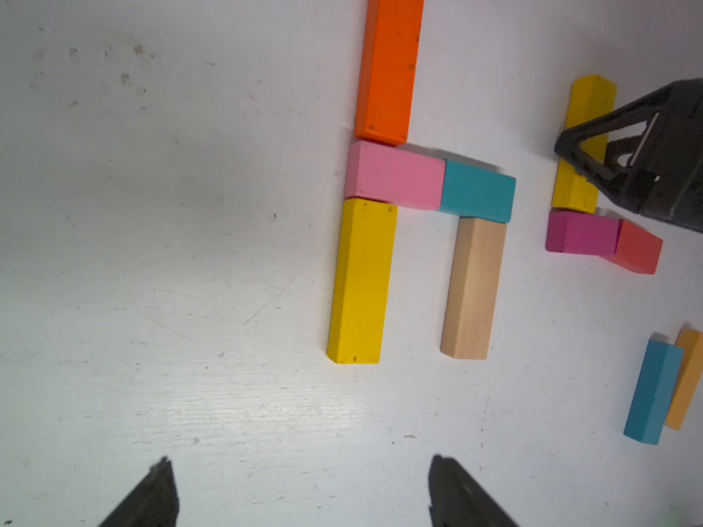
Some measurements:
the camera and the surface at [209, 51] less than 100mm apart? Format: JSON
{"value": false}

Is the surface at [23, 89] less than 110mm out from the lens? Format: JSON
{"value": false}

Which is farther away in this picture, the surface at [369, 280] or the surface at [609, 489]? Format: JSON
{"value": "surface at [609, 489]"}

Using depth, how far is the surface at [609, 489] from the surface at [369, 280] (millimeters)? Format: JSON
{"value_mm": 336}

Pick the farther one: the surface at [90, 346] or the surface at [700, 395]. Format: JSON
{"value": "surface at [700, 395]"}

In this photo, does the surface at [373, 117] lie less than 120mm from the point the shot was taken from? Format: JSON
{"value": false}

